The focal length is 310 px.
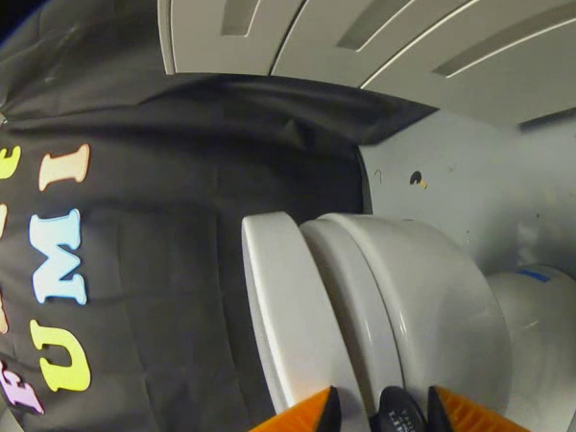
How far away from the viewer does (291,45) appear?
9.92 inches

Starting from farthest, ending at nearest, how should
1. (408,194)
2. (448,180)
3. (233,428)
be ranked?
(233,428)
(408,194)
(448,180)

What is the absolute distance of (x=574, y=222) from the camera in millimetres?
288

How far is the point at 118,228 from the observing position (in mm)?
959

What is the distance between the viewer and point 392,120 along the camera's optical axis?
2.775 ft

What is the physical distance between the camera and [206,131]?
1.033m

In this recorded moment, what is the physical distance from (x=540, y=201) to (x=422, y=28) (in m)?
0.337

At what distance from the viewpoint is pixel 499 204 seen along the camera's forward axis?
433mm

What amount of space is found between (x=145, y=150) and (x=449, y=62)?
3.331 feet

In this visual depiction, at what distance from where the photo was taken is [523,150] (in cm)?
38.1

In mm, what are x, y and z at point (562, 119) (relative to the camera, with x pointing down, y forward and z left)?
(-183, 303, -364)

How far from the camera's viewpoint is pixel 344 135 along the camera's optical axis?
1.026 m

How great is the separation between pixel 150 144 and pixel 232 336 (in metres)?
0.788

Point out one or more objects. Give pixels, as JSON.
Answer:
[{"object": "seat", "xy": [354, 286]}, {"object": "flat white lid", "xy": [280, 315]}, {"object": "white toilet", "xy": [435, 305]}]

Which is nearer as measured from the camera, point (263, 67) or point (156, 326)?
point (263, 67)

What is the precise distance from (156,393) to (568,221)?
1.224 m

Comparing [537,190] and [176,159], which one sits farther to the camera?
[176,159]

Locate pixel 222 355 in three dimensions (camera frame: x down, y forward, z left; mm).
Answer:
(492, 914, 242)
